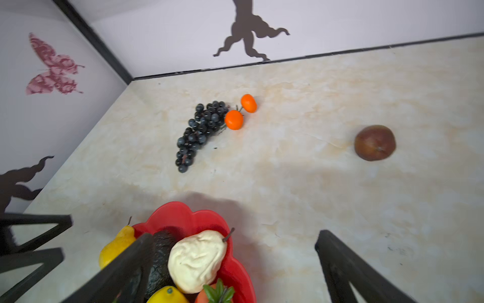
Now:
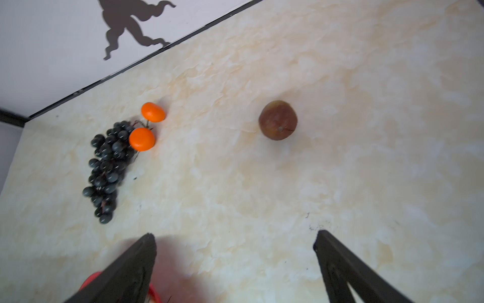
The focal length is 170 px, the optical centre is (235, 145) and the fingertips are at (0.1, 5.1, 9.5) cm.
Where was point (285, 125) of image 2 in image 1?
[384, 147]
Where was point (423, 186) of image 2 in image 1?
out of view
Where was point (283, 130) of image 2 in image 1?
[380, 151]
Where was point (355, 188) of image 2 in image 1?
[447, 230]
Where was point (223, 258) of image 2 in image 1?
[288, 240]
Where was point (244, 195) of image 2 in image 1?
[321, 195]
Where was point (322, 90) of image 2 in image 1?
[421, 135]
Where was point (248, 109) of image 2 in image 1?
[339, 128]
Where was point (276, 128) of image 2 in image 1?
[375, 147]
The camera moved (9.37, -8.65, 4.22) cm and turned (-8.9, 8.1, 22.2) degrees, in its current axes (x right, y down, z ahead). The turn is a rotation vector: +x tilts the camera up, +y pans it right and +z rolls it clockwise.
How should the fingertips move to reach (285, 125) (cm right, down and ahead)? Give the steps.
In image 1: (384, 147)
Lens distortion: small
Without the rotation = (384, 147) rotated by (8.9, -8.1, -22.2) degrees = (336, 74)
Parallax in x = 336 − 285 = 51 px
Pixels from centre = 336 − 235 = 101 px
Depth = (focal length × move right − pixels from centre × move ahead) ÷ parallax = (170 × 9.37 − 101 × 4.22) ÷ 51 = (1592.9 − 426.22) ÷ 51 = 1166.68 ÷ 51 = 22.9 cm
Right of the camera ≈ 6.7 cm
Down from the camera ≈ -2.5 cm
From the fingertips = (right, down, depth) − fingertips = (6.7, -2.5, 22.9) − (0.1, 5.1, 9.5) = (6.6, -7.6, 13.4) cm
Between the fingers? no
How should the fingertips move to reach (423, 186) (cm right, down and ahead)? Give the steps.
In image 1: out of view, so can't triangulate
Depth by eye ≈ 18.5 cm
Right of the camera ≈ 20.5 cm
Down from the camera ≈ 4.2 cm
From the fingertips = (right, down, depth) − fingertips = (20.5, 4.2, 18.5) − (0.1, 5.1, 9.5) = (20.4, -0.9, 9.0) cm
Between the fingers? no
